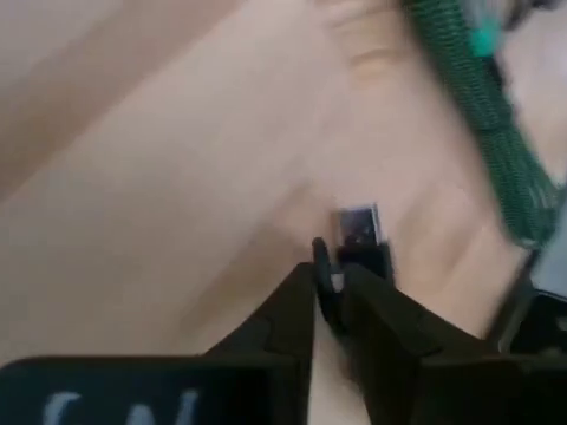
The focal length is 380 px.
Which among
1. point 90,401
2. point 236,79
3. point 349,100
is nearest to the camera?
point 90,401

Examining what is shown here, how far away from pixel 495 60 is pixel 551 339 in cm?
13.4

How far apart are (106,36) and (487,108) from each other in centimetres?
13.9

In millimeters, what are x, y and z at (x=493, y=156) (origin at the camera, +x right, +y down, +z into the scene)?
(94, -25, 167)

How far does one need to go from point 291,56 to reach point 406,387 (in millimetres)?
86

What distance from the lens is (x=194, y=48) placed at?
8.9 cm

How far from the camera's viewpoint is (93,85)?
0.257 ft

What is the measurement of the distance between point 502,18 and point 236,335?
182 mm

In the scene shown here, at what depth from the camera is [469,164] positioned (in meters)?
0.166

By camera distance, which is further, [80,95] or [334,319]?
[334,319]

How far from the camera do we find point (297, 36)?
4.14 inches

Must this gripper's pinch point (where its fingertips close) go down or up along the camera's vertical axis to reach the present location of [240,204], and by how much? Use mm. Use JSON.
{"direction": "up", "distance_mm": 22}

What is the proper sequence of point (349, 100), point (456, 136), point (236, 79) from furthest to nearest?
point (456, 136)
point (349, 100)
point (236, 79)

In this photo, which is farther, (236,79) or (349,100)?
(349,100)

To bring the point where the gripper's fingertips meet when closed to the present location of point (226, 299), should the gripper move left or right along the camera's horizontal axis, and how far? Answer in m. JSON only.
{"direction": "left", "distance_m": 0.029}

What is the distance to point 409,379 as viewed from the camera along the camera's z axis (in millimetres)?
60

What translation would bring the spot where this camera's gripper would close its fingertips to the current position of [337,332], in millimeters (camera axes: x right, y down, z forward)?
(2, 16, 5)

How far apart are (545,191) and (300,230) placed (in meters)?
0.142

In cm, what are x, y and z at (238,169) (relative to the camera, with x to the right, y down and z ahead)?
(-1.2, -1.1, 10.0)

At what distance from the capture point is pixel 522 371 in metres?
0.035

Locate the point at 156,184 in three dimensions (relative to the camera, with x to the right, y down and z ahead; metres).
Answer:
(-0.029, -0.006, 0.088)

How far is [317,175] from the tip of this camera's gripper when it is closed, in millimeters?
32

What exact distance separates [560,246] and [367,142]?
199mm

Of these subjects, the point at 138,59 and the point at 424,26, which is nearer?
the point at 138,59

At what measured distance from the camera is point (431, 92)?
0.143 metres

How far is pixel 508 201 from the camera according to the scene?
18.3 centimetres

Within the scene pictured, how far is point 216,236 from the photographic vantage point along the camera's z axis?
9.9 cm
